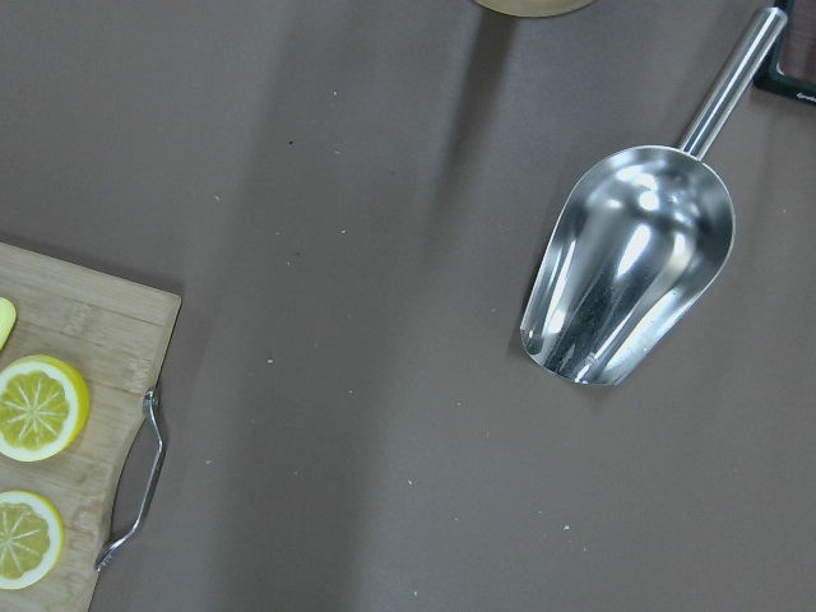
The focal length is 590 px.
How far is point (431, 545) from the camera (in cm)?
37.2
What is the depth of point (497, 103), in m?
0.383
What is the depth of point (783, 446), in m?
0.371
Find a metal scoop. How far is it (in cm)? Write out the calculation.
Pixel: (641, 241)
Endpoints: (621, 152), (729, 249)
Size in pixels = sqrt((729 - 621)^2 + (249 - 152)^2) = 145 px
Actual size ≈ 8.3 cm
Distance = focal length * actual size / size in pixels = 590 * 8.3 / 145 = 33.8 cm
